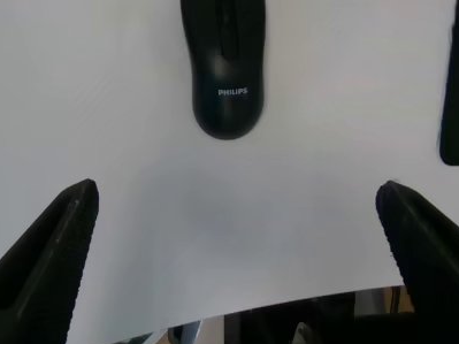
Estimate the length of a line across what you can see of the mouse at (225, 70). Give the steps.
True size ≈ 4.9 cm
Edge pixels: (192, 70), (262, 70)
Apparent size = 262 - 192 = 70 px
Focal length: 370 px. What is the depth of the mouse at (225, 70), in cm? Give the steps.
Depth = focal length * true size / apparent size = 370 * 4.9 / 70 = 25.9 cm
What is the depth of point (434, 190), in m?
0.332
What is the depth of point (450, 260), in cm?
8.6
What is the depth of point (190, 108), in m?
0.294
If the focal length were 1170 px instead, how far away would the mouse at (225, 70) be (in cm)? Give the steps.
Depth = focal length * true size / apparent size = 1170 * 4.9 / 70 = 81.9 cm
